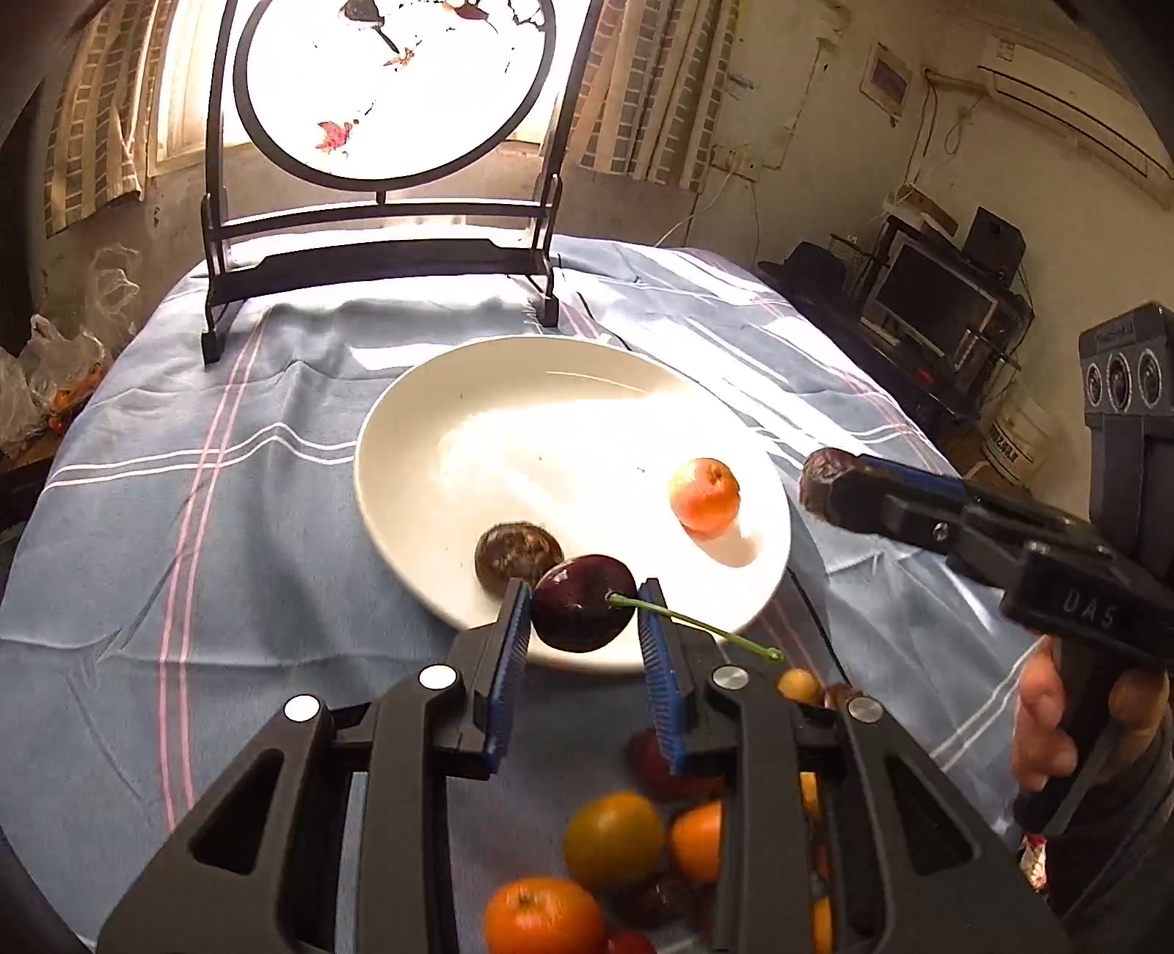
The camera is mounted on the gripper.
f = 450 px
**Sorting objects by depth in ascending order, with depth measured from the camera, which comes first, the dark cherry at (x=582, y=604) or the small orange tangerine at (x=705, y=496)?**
The dark cherry.

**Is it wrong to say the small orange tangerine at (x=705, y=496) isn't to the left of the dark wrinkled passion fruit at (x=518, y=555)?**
No.

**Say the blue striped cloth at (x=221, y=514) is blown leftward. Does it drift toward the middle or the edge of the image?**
The edge.

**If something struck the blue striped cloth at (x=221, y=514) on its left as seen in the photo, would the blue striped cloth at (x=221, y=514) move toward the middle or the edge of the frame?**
The middle.

